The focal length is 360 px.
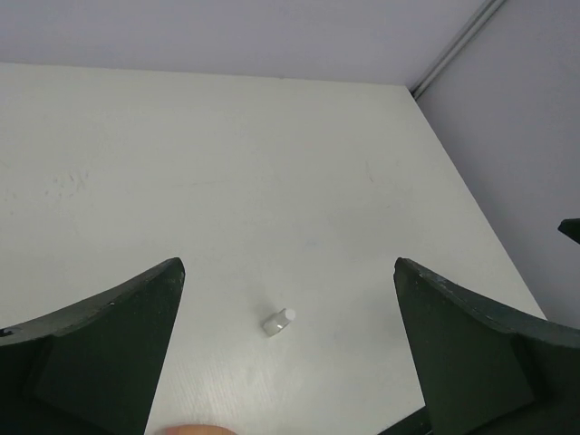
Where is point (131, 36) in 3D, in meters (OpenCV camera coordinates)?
(-0.268, -0.313, 0.591)

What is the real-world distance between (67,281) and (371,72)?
2.638 feet

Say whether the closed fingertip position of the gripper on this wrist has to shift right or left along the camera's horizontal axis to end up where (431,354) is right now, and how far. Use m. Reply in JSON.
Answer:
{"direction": "right", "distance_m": 0.045}

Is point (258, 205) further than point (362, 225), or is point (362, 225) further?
point (362, 225)

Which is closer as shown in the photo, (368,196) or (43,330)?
(43,330)

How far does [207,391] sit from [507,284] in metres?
0.658

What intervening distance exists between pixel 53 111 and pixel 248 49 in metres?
0.367

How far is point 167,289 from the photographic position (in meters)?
0.131

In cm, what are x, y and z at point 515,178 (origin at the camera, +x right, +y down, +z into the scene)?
(52.5, -10.6, 82.6)

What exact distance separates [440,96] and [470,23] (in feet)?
0.594

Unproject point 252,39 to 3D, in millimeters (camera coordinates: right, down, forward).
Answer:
(-75, -353, 679)

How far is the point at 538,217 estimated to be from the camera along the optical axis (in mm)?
796

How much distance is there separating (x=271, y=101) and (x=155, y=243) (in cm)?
39.7

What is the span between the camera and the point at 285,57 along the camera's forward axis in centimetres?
75.2

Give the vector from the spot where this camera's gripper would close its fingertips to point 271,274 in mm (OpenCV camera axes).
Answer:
(-30, 62, 408)

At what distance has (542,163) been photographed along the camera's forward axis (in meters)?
0.775

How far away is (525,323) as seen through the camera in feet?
0.260

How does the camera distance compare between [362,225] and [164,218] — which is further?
[362,225]

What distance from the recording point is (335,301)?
0.580 metres

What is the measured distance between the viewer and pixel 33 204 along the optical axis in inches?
18.41

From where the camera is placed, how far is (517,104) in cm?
80.0

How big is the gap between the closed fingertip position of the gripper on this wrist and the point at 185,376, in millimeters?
368

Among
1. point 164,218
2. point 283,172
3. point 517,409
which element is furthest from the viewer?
point 283,172

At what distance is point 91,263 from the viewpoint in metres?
0.463

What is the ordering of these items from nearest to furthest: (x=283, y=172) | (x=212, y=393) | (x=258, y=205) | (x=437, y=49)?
(x=212, y=393), (x=258, y=205), (x=283, y=172), (x=437, y=49)

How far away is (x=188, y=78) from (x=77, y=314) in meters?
0.678

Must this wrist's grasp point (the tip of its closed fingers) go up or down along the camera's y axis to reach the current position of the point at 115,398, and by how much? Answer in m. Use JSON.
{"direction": "down", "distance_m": 0.029}
